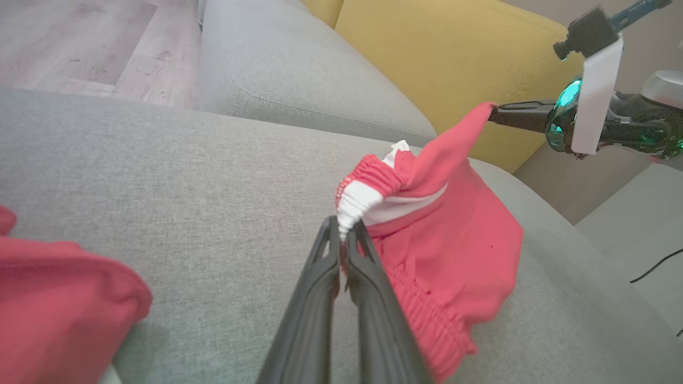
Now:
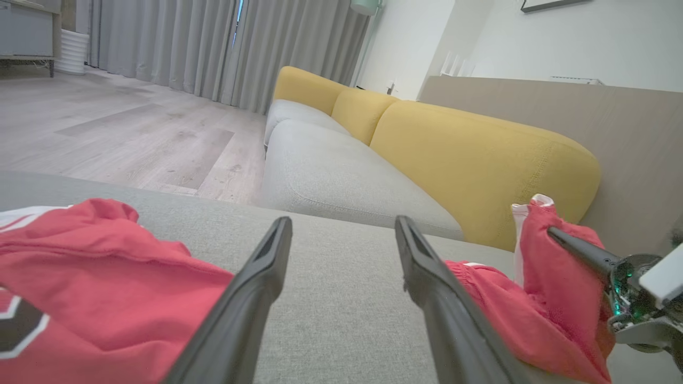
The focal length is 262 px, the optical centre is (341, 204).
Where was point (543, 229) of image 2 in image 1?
moved
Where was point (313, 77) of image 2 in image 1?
out of view
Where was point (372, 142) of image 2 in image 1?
[338, 23]
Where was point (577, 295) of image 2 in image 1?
moved
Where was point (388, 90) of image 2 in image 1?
out of view
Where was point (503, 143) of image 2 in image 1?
[499, 31]
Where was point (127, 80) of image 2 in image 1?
out of view
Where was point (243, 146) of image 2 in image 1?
[171, 25]
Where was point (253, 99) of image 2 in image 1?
out of view
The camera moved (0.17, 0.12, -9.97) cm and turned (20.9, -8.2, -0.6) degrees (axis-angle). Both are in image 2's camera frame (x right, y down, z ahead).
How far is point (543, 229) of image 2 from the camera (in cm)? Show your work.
Same point in image 1: it moved, so can't triangulate
Estimated depth ≈ 29.7 cm
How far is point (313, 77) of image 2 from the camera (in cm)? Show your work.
Same point in image 1: out of view, so can't triangulate
Estimated depth ≈ 258.8 cm
